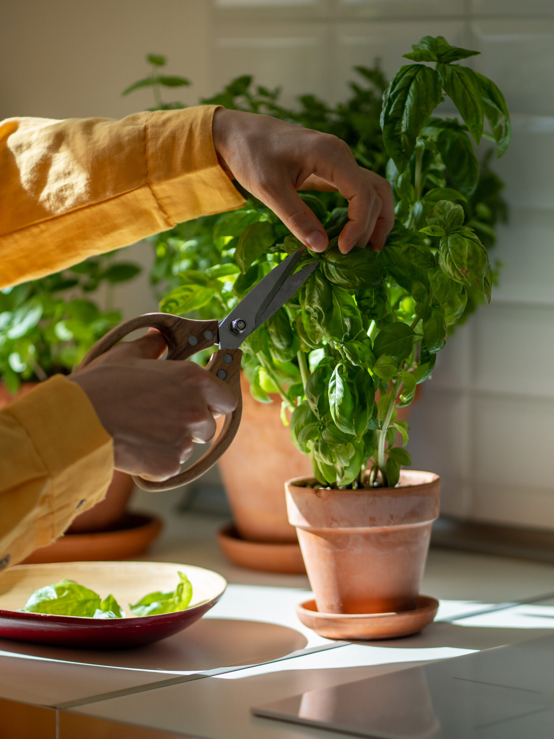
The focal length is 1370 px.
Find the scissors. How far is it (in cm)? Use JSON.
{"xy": [223, 357], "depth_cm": 94.5}
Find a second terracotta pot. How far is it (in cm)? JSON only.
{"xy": [365, 541], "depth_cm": 103.8}
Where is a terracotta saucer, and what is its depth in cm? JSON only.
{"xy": [368, 621], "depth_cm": 103.6}
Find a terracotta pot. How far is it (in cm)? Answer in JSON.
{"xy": [261, 471], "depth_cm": 129.4}
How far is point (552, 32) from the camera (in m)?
1.25
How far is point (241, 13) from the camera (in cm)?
149.1
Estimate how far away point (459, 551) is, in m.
1.37
